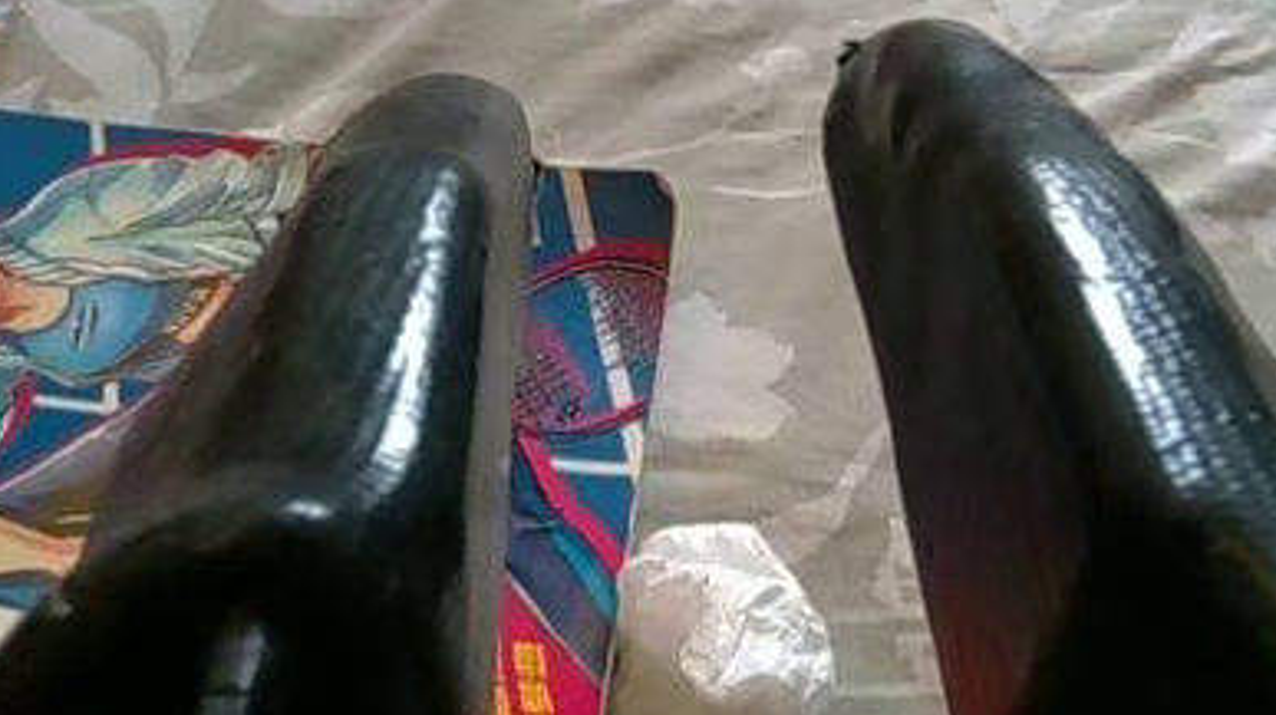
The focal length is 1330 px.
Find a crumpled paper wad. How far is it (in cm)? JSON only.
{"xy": [717, 647], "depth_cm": 22.6}
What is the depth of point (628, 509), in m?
0.276
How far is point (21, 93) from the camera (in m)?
0.347
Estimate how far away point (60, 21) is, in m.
0.364
